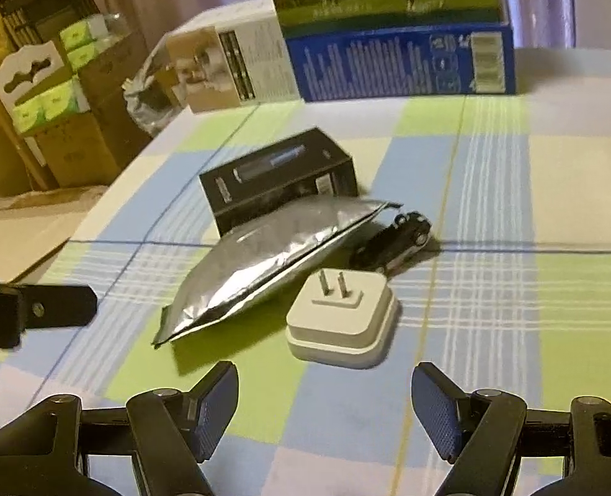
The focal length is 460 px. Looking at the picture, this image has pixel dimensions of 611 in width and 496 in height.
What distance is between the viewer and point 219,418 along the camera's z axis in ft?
0.379

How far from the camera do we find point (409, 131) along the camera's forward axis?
1.602 feet

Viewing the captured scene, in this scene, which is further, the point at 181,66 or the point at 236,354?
the point at 181,66

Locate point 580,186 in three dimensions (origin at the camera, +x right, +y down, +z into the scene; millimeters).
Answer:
(240, -56, 355)

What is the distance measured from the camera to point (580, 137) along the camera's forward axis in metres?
0.410

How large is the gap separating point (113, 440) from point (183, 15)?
1878 mm

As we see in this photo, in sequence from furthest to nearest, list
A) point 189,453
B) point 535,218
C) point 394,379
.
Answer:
point 535,218 > point 394,379 > point 189,453

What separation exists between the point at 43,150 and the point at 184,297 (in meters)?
1.197

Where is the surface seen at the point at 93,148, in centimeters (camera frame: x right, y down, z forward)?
(-59.7, -28.2, 119.4)

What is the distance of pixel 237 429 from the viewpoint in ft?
0.879

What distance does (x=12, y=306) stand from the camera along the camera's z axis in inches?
5.72

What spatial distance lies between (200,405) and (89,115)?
122.4 centimetres

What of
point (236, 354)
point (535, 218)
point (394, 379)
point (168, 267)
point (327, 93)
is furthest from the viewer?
point (327, 93)

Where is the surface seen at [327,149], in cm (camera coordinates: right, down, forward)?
(2.0, -8.9, 41.0)

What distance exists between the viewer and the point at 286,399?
10.93 inches

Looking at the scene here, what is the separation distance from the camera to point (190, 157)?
57.5cm

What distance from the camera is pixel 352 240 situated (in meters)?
0.366

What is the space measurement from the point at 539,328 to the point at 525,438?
0.695 ft

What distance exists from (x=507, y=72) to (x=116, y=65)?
1126 millimetres

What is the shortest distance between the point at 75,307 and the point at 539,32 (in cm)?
153.5

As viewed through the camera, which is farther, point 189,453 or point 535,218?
point 535,218

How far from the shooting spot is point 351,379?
0.914 feet
